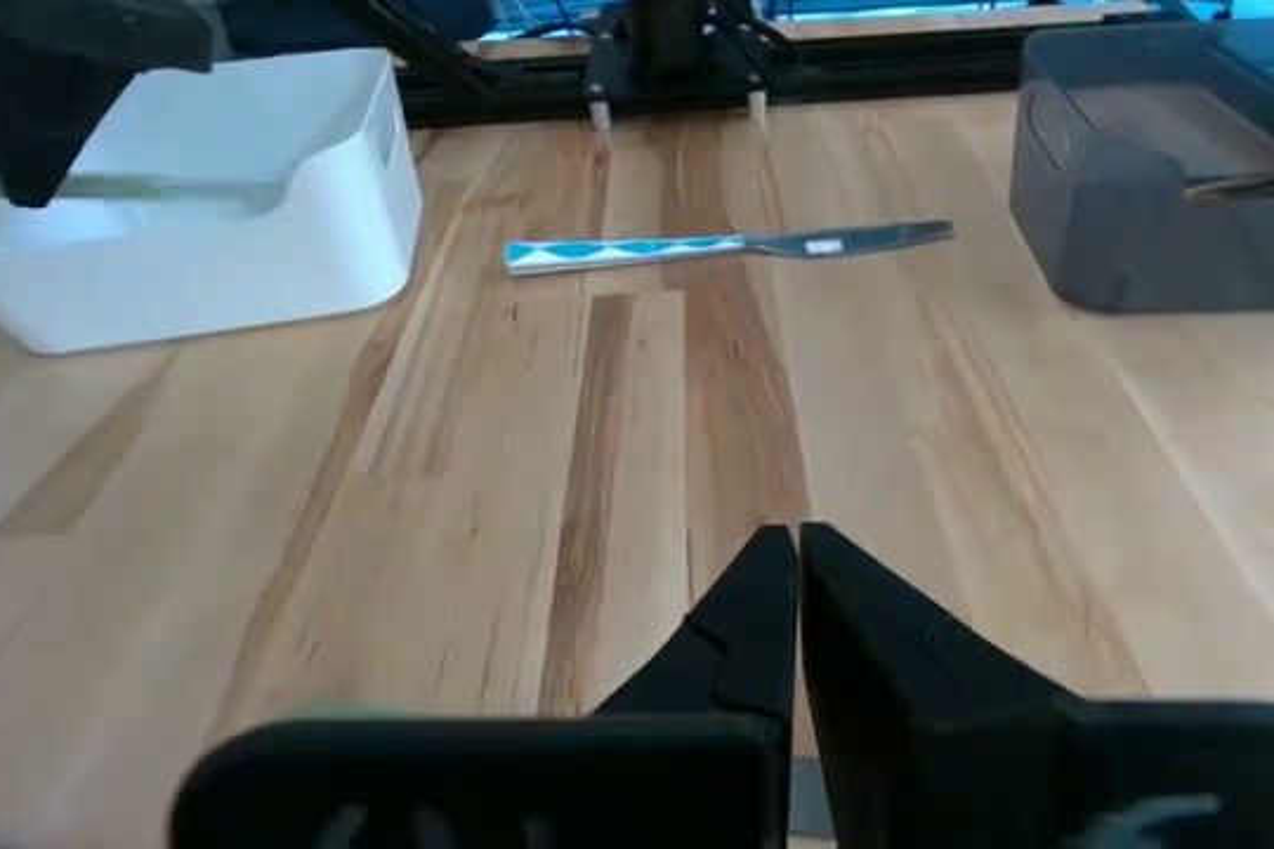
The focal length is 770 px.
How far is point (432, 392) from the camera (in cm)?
32.7
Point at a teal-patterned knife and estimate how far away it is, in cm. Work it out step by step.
Location: (732, 248)
Edges: (505, 259), (948, 236)
Span in the image = sqrt((948 - 505)^2 + (259 - 236)^2) = 444 px
Actual span: about 22.9 cm
Depth = focal length * actual span / span in the image = 770 * 22.9 / 444 = 39.7 cm
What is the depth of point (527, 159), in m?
0.489
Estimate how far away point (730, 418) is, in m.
0.306
